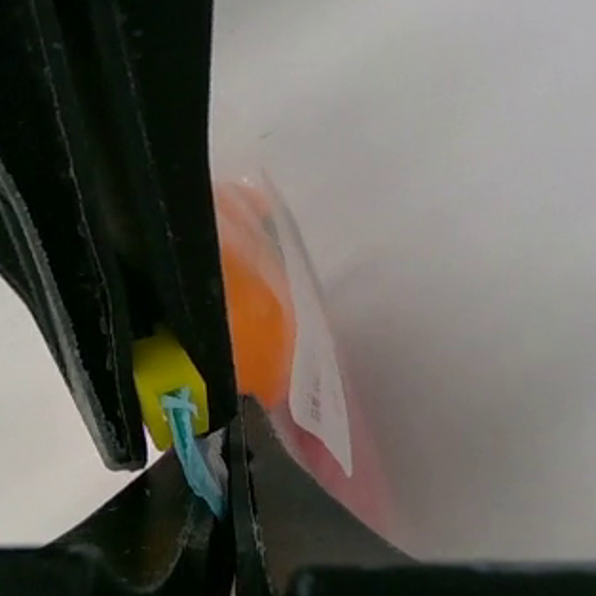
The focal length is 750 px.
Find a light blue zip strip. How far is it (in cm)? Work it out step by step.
Location: (179, 409)
Edge pixels: (179, 390), (223, 513)
Size in the image = sqrt((223 - 179)^2 + (513 - 390)^2) = 131 px
True size ≈ 1.6 cm
Distance from the camera = focal length * true size / size in the image = 750 * 1.6 / 131 = 9.2 cm
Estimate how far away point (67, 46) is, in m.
0.08
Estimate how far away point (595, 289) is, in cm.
31.6
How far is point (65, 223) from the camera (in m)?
0.09
